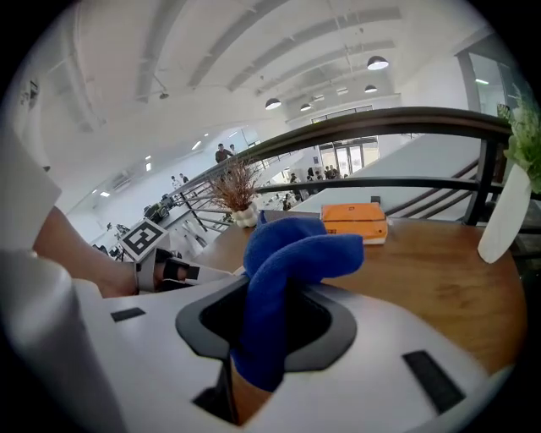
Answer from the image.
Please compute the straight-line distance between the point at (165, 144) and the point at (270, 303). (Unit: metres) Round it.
4.3
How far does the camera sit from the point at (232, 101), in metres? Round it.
3.7
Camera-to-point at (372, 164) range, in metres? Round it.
1.4
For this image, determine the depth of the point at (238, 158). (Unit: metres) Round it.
0.6
